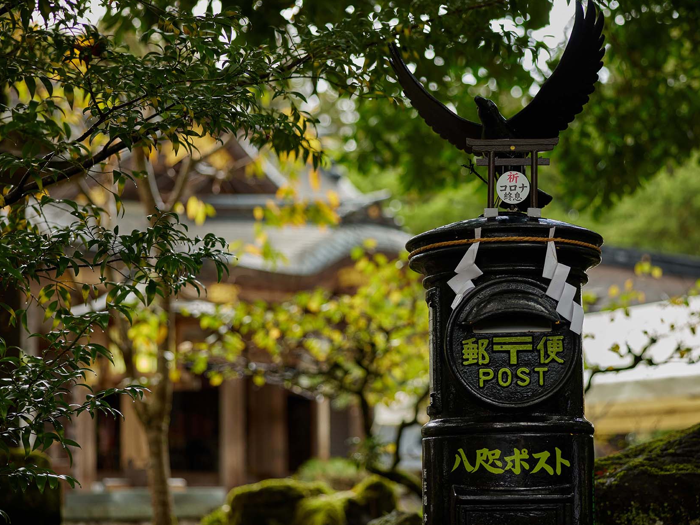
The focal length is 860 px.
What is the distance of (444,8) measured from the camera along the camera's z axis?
4705mm

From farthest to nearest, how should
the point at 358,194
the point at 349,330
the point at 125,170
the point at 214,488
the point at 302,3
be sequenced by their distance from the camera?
the point at 358,194 → the point at 214,488 → the point at 349,330 → the point at 302,3 → the point at 125,170

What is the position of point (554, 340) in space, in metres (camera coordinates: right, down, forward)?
(0.84, 0.32, 3.52)

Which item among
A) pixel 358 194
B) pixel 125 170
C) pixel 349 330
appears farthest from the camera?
pixel 358 194

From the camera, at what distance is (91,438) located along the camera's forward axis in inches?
554

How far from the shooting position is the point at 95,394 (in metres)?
3.61

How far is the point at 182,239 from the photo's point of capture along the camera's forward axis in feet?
11.9

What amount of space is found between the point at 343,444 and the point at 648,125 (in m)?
12.1

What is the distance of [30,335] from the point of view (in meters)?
3.35

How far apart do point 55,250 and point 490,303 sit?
177 centimetres

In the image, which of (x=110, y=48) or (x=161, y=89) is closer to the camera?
(x=161, y=89)

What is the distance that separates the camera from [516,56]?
5.40 meters

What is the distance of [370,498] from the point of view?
8.47m

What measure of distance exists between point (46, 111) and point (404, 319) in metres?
5.16

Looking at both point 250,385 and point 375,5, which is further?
point 250,385

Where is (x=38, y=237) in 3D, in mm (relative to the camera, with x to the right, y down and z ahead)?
(-1236, -98, 3426)

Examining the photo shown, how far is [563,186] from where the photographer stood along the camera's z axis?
993 cm

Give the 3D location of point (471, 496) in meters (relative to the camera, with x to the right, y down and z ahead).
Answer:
(0.49, 0.94, 3.44)

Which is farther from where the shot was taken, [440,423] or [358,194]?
[358,194]

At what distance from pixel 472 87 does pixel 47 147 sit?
6.53 meters

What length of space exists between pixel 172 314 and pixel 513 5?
512 centimetres

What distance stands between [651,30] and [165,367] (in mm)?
5453

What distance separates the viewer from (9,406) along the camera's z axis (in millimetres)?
3545
